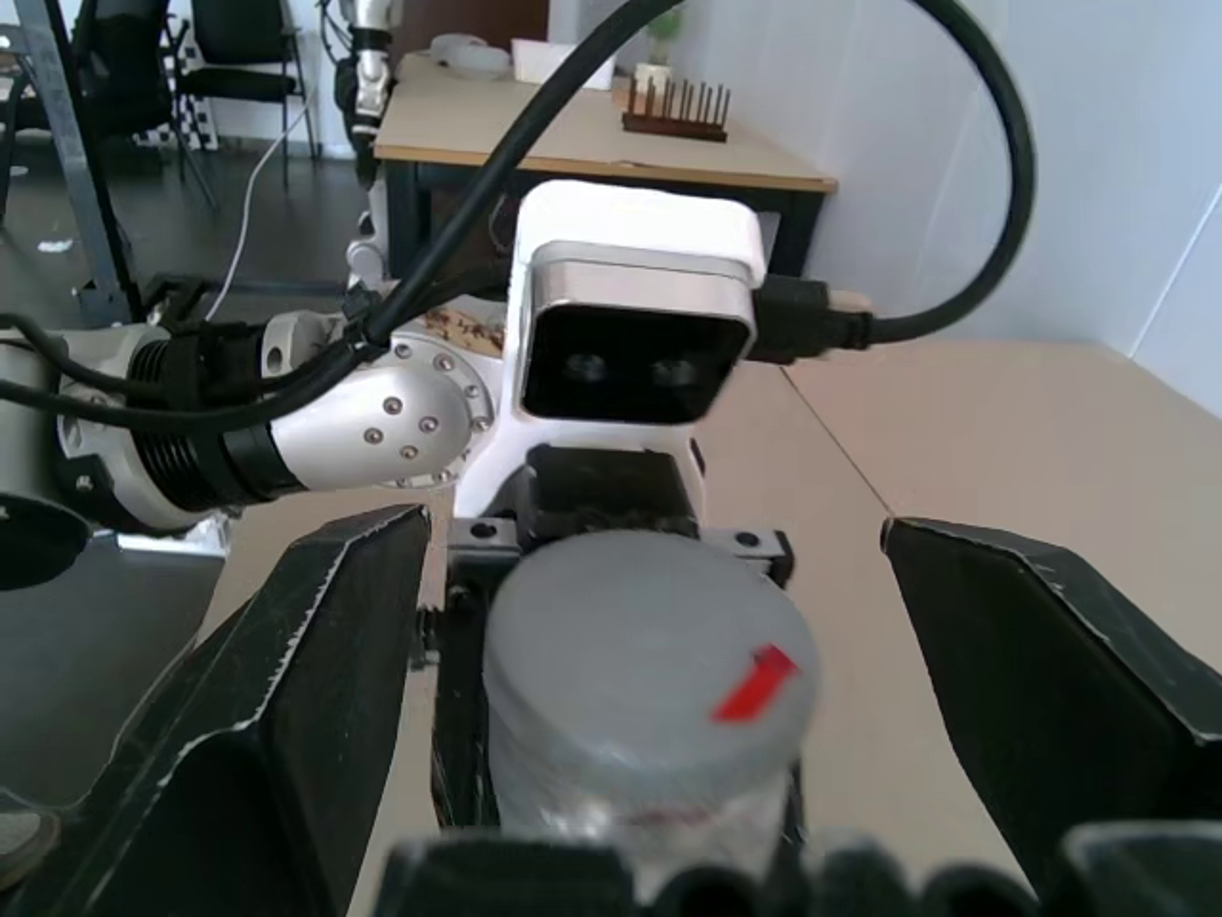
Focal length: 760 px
the lid breadth (centimetres) ... 4.2
